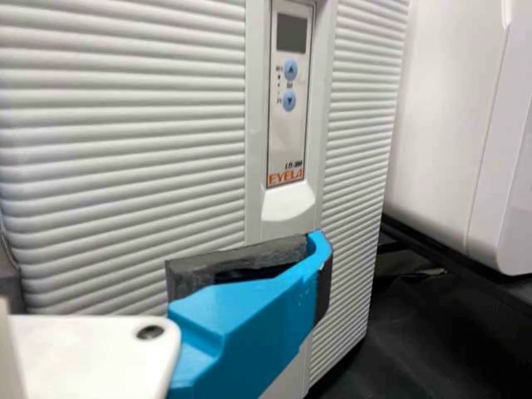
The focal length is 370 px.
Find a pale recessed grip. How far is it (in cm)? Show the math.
Location: (289, 204)
Edges: (282, 186), (291, 219)
Size in the image = √((291 − 282)² + (219 − 186)²) = 34 px
Real size ≈ 2.6 cm
Depth = focal length × real size ÷ size in the image = 370 × 2.6 ÷ 34 = 28.3 cm
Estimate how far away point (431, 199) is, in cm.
35.9
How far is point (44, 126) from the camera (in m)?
0.151
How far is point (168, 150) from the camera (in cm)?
19.0
